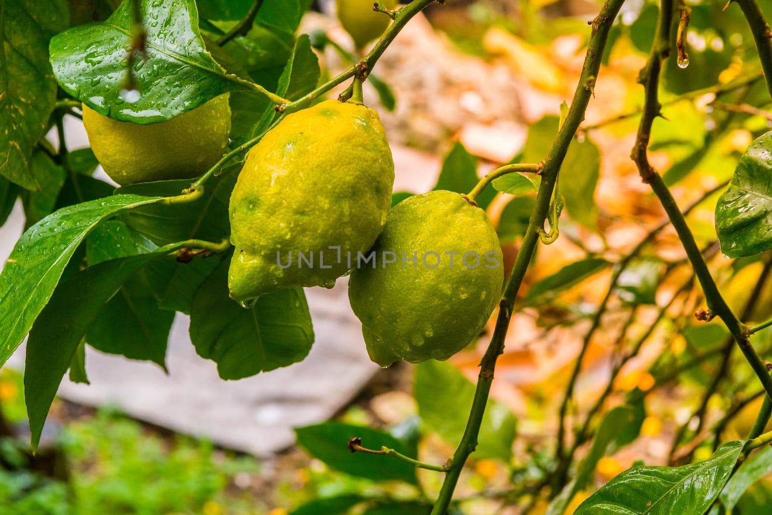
**From end to end, how long is the lemon stem near 501,173?**
2.9 cm.

**Which one is more in the foreground, the leaf with water droplets near 249,328 or the green leaf near 69,331?**
The green leaf.

**How long is the green lemon near 309,199 please?**
7.6 cm.

